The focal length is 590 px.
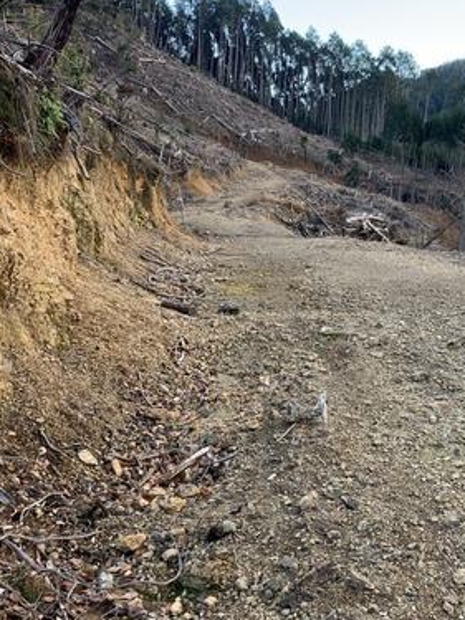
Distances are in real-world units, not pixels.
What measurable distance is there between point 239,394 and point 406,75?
7469cm

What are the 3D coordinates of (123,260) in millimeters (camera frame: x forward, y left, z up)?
(6584, 1190, 554)

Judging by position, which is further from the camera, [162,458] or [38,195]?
[38,195]

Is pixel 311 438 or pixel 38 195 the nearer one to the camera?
pixel 311 438

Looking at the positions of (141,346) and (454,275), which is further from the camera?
(454,275)

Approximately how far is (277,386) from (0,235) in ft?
7.26

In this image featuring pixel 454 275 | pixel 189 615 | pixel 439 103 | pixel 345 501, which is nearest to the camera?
pixel 189 615

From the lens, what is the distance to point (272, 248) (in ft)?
33.2

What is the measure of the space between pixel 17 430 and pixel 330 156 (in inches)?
1462

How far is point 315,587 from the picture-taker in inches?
102

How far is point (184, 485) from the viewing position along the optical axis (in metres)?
3.42

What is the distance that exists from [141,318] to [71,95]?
2847 mm

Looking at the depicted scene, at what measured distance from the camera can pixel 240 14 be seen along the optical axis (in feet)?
173

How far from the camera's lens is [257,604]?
8.39ft

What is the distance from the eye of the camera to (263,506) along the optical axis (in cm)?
314

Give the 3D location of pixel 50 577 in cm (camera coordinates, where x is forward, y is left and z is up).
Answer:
(262, 75, -111)

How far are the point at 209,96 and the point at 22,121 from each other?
122ft

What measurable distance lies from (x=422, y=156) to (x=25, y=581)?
4832 centimetres

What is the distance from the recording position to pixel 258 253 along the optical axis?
9.59 m

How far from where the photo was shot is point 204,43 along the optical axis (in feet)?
178

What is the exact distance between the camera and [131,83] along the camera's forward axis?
11.4 m

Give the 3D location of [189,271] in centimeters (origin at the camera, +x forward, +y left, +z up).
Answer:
(759, 54, 49)

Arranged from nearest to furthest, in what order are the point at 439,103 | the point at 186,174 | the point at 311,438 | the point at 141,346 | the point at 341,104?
1. the point at 311,438
2. the point at 141,346
3. the point at 186,174
4. the point at 341,104
5. the point at 439,103
